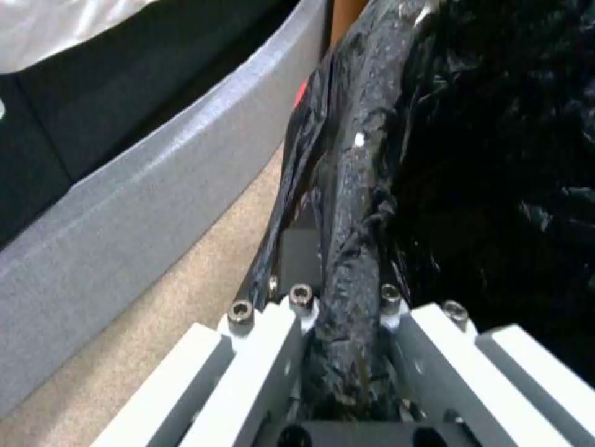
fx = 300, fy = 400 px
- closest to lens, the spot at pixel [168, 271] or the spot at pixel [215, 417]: the spot at pixel [215, 417]
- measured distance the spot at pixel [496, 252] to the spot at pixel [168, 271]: 51.0 centimeters
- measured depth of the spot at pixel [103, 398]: 44.1 centimeters
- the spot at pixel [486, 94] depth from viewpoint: 17.7 centimeters
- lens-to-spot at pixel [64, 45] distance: 30.4 centimeters
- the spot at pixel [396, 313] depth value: 9.6 centimeters
